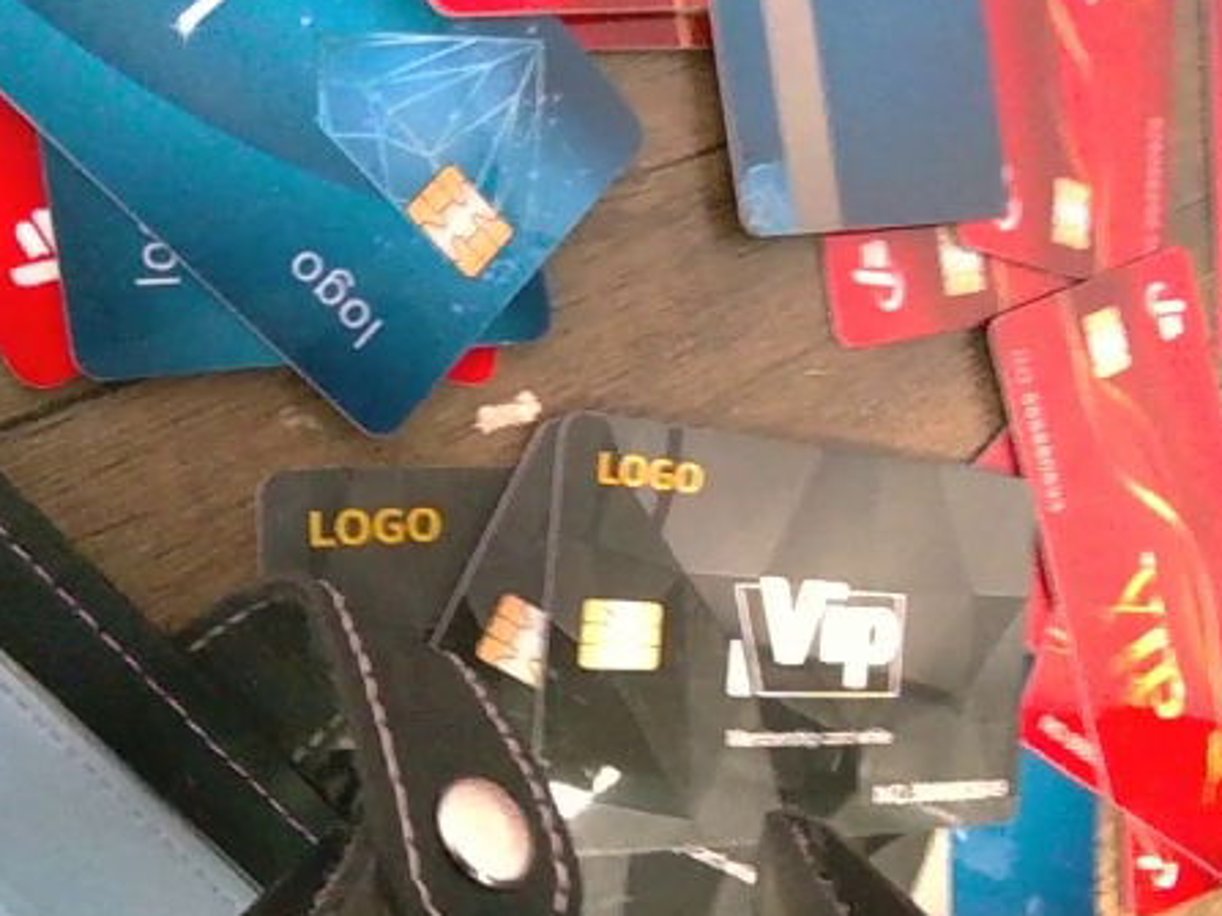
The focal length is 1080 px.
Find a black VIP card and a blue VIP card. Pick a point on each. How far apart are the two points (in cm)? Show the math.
Black VIP card: pixel (791, 622), depth: about 14.8 cm
Blue VIP card: pixel (195, 1), depth: about 10.9 cm
Gap across the image: about 9.7 cm
Depth gap = 14.8 - 10.9 = 3.9 cm
Straight-line distance = sqrt(gap across the image^2 + depth gap^2) = sqrt(9.7^2 + 3.9^2) = 10.5 cm
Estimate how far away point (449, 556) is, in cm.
12.6
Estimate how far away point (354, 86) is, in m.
0.117
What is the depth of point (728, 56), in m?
0.141
